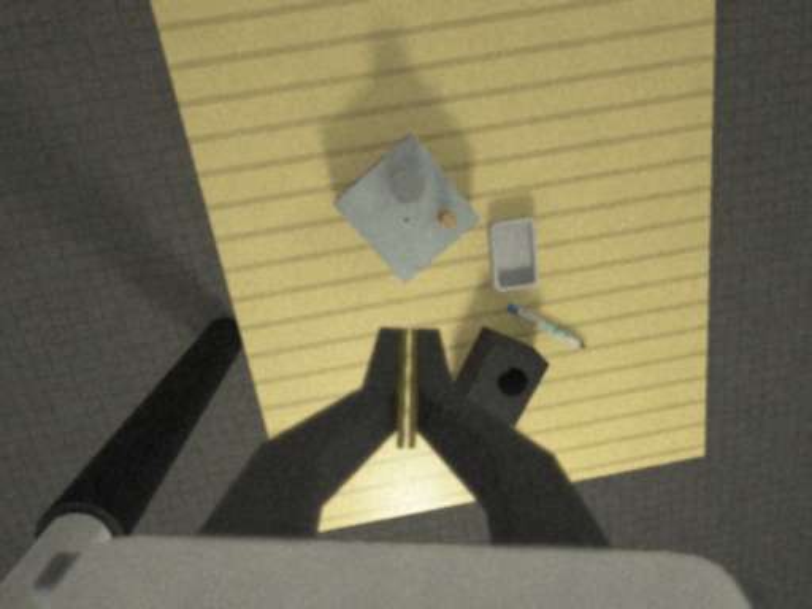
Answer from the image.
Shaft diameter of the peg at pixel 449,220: 1.2 centimetres
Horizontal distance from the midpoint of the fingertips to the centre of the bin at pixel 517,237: 14.9 centimetres
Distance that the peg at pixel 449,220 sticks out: 2.8 centimetres
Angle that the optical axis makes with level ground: 73°
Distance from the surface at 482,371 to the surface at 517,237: 14.1 centimetres
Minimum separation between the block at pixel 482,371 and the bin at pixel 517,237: 4.3 centimetres
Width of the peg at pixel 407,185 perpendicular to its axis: 3.0 centimetres
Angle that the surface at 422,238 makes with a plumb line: 90°
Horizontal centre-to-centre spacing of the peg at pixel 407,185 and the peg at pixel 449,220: 4.7 centimetres
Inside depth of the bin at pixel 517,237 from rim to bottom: 1.2 centimetres
